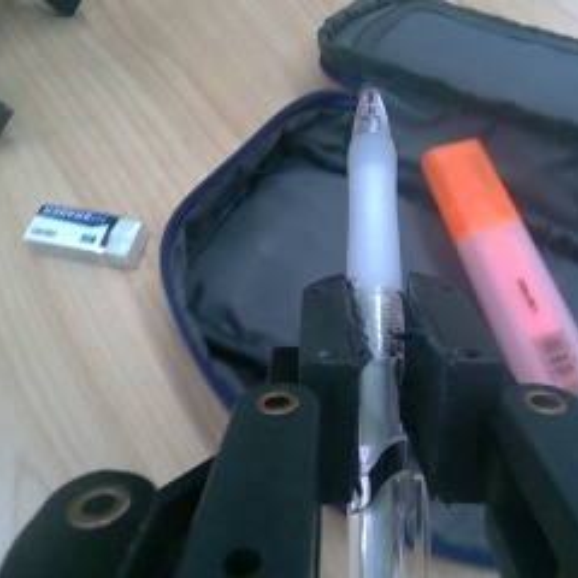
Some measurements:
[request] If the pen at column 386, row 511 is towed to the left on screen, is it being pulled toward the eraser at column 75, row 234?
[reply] Yes.
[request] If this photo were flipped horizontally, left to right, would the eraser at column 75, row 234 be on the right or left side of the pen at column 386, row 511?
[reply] Right.
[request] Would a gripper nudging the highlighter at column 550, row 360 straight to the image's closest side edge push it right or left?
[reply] Right.
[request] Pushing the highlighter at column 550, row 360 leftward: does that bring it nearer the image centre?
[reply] Yes.
